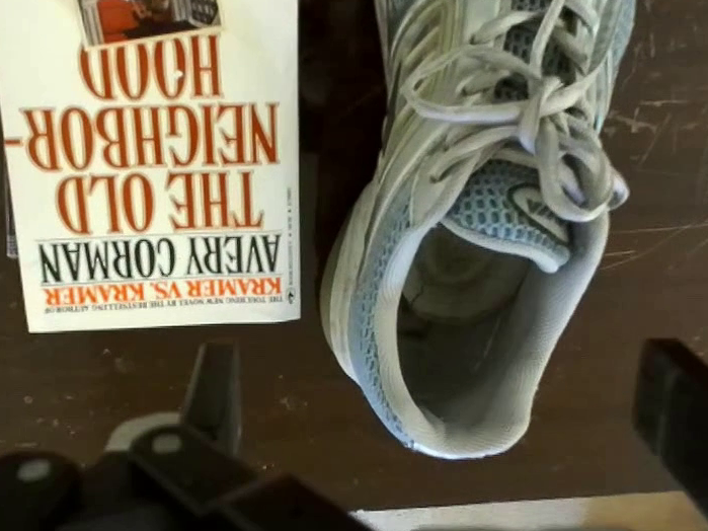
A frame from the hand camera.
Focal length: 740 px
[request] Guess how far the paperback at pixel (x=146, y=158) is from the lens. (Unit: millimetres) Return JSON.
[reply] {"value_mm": 266}
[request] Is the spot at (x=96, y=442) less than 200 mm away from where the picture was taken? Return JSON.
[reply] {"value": false}
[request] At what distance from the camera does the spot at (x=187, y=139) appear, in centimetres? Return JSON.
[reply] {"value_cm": 26.7}
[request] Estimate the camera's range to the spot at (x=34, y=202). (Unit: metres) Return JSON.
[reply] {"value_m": 0.264}
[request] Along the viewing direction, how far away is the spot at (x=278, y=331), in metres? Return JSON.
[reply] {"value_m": 0.343}
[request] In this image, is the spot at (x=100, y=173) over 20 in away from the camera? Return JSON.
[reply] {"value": false}
